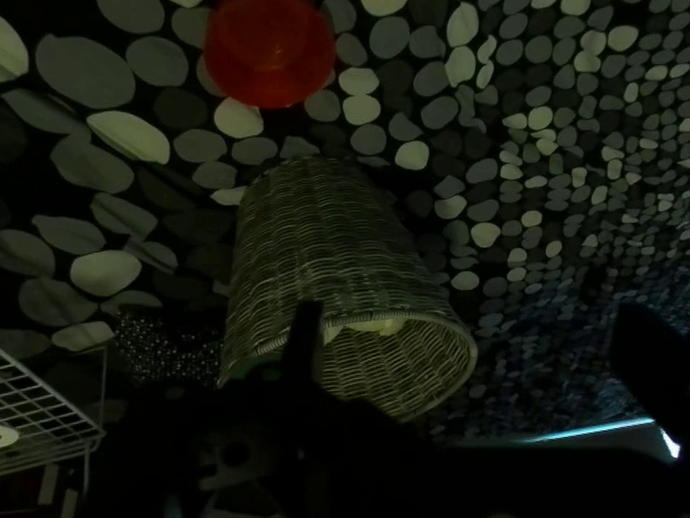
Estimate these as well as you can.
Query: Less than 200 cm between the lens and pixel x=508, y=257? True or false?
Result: True
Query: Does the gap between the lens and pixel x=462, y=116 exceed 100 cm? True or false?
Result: False
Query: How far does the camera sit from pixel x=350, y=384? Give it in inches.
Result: 28.2 in from the camera.
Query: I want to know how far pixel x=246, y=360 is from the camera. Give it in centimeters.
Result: Around 49.5 cm.
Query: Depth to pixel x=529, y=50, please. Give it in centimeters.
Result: 56.6 cm or so.
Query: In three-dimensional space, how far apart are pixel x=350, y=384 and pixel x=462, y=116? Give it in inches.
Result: Roughly 14.5 in.
